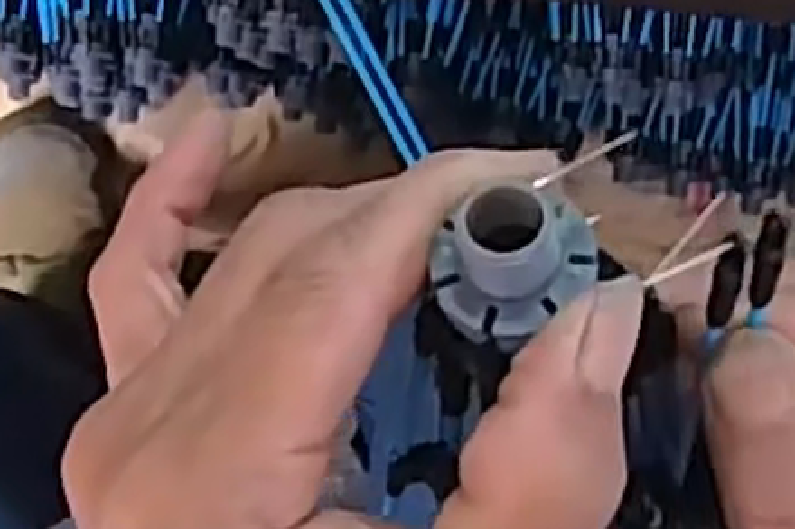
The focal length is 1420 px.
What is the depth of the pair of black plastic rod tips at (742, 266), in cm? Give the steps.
Opposite edges: (779, 212), (710, 335)
Real size ≈ 2.2 cm
Apparent size = √((779 − 710)² + (335 − 212)²) = 141 px
Depth = focal length × real size ÷ apparent size = 1420 × 2.2 ÷ 141 = 22.2 cm
